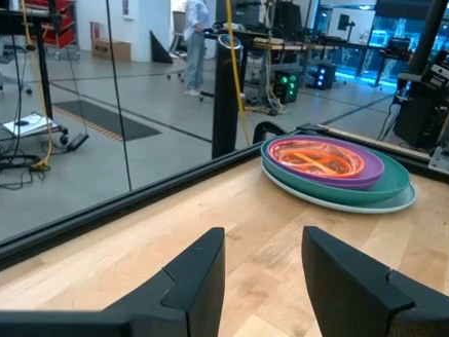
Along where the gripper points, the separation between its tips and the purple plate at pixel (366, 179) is 14.8 inches.
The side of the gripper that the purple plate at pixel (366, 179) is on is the right.
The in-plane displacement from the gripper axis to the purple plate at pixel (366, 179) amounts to 7.5 inches right and 4.0 inches down.
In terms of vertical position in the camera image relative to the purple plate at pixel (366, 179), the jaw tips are further down.
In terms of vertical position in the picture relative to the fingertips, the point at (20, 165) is further up.
